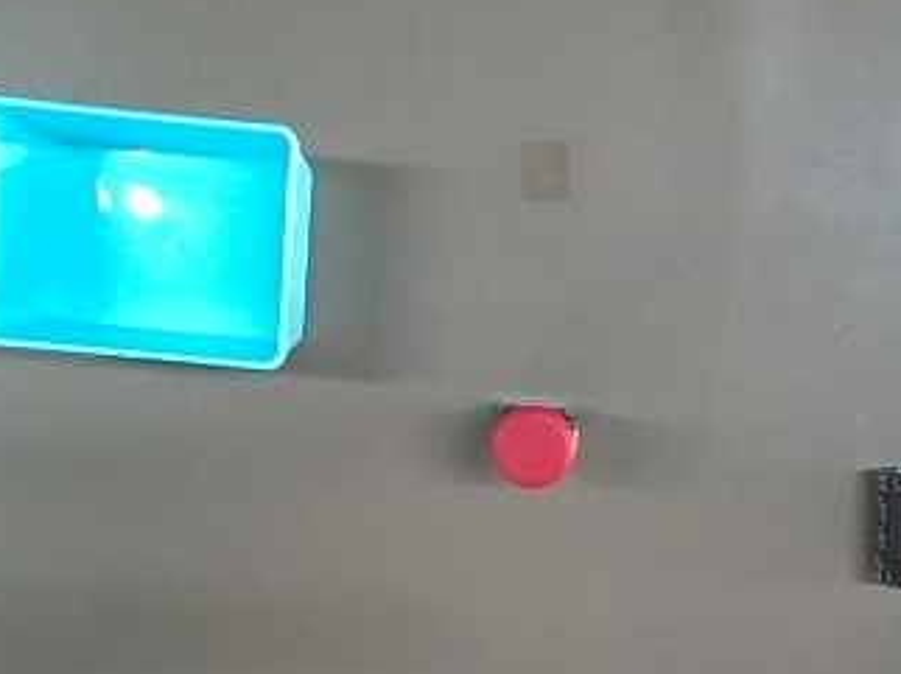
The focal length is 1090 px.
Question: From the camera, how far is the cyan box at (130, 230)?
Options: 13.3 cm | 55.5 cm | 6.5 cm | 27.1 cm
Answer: 55.5 cm

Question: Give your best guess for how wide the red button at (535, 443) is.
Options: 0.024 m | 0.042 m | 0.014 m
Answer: 0.042 m

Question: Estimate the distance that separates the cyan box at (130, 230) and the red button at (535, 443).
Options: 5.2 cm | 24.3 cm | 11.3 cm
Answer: 24.3 cm

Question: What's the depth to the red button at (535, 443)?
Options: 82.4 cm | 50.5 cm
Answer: 50.5 cm

